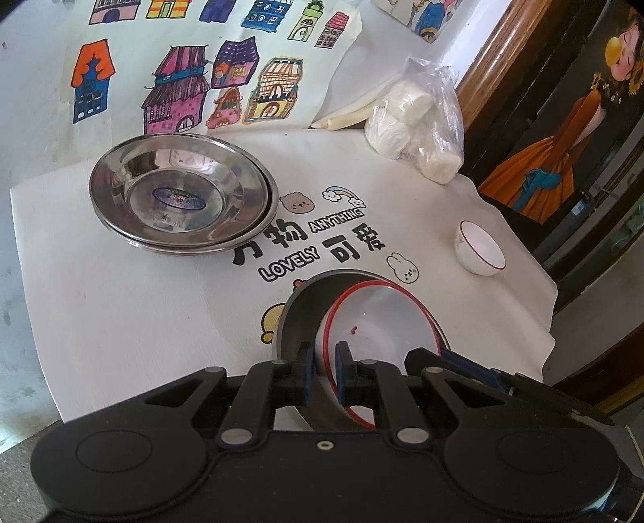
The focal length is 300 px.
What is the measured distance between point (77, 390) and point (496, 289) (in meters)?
0.477

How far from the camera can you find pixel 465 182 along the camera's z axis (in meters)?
0.603

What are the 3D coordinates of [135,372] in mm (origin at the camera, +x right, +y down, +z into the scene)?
(-116, 58, 152)

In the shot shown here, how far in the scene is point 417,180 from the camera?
0.502m

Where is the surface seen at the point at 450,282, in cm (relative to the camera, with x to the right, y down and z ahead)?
(15.3, 0.5, 34.7)

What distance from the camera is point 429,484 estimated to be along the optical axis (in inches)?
1.74

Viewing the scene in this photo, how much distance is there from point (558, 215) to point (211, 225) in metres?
1.584

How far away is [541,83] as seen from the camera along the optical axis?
57.6 centimetres

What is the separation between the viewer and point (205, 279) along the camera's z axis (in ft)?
0.707

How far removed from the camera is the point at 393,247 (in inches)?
13.42

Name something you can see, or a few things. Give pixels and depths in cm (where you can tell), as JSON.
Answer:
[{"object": "grey steel dish", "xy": [296, 318], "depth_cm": 16.7}, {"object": "small red-rimmed white bowl", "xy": [481, 250]}]

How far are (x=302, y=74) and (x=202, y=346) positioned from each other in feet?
1.222

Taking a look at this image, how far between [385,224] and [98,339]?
0.325 m

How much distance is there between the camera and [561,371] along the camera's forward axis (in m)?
1.002

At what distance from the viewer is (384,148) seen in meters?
0.492

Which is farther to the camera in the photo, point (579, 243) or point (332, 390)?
point (579, 243)

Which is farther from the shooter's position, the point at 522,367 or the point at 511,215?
the point at 511,215

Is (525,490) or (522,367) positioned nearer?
(525,490)
